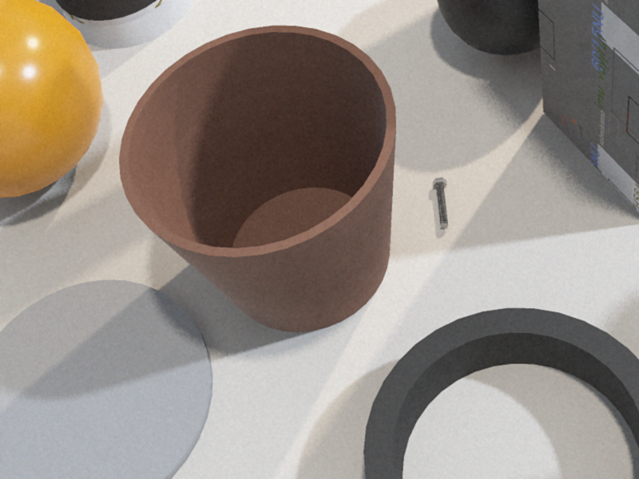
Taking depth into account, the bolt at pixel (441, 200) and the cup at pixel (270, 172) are 6.5 centimeters apart.
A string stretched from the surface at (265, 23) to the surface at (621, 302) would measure 20.0 centimeters.
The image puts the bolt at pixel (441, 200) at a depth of 40.2 centimeters.
